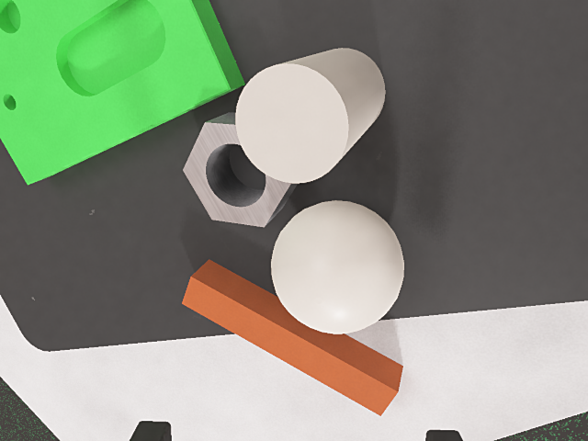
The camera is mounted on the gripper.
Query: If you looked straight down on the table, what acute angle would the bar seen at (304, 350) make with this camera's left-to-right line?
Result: 22 degrees
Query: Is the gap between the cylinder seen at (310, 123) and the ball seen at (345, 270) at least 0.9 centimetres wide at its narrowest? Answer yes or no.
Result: yes
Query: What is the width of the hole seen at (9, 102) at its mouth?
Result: 0.6 centimetres
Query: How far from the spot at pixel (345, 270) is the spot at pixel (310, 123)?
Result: 4.3 centimetres
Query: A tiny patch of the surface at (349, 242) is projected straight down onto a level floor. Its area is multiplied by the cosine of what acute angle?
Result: 52 degrees
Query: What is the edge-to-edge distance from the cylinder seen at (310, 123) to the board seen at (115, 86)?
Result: 1.9 centimetres
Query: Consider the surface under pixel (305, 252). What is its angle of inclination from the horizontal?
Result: 37 degrees
